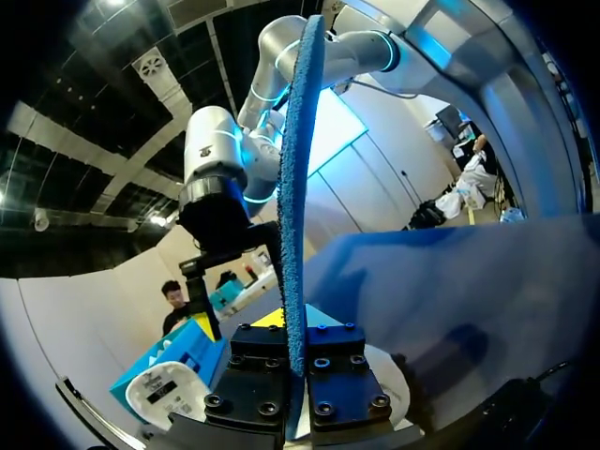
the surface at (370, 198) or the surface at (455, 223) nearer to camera surface at (455, 223)
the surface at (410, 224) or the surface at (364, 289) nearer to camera surface at (364, 289)
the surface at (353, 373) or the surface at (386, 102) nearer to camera surface at (353, 373)
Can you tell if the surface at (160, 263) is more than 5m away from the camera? no
